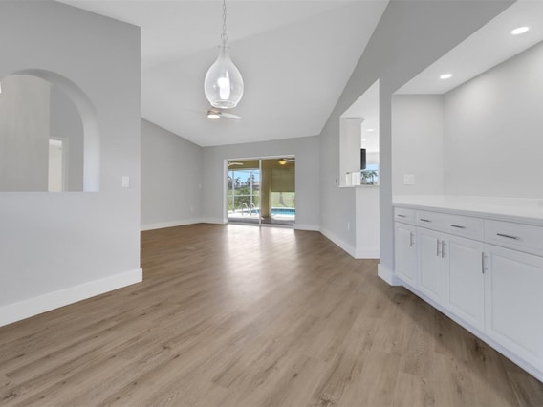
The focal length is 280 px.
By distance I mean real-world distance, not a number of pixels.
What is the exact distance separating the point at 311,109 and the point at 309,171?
1965 mm

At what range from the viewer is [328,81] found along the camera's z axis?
4.85 m

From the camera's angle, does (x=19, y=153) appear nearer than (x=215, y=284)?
No

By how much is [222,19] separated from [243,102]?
2693 mm

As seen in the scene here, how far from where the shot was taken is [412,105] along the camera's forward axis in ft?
10.4

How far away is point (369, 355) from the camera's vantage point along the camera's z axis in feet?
5.83

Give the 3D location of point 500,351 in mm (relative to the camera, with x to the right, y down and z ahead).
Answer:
(1439, 929, 1817)

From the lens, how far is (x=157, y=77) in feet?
17.1

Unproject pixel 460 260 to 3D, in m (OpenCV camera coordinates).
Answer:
(1.34, 0.40, 2.04)

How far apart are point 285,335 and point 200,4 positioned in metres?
3.22

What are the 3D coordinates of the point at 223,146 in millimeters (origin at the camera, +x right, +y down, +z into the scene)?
(-1517, -1783, 8897)

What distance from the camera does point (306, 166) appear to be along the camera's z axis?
7.64 meters

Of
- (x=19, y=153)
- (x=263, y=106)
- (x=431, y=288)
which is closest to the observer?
(x=431, y=288)

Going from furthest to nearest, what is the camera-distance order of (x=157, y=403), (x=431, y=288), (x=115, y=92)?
(x=115, y=92) → (x=431, y=288) → (x=157, y=403)

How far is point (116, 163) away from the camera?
9.84 feet

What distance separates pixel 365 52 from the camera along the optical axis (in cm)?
394

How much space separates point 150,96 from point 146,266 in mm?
4036

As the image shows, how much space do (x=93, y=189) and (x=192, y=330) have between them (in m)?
1.80

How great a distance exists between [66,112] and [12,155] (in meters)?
1.59

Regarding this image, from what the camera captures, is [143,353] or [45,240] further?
[45,240]

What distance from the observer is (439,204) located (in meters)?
2.42

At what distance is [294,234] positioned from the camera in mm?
6858

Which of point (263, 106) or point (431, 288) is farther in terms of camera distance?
point (263, 106)
